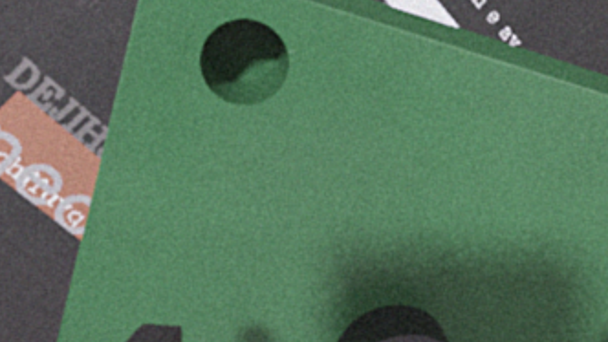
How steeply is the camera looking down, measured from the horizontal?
Approximately 69 deg

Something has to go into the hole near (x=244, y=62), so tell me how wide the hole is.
Approximately 2.0 cm

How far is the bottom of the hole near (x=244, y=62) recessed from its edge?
Approximately 2.4 cm

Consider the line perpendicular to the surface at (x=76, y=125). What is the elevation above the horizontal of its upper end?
Approximately 90 deg

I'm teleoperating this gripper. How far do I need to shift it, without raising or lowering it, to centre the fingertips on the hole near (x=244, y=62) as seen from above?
Approximately 5.0 cm

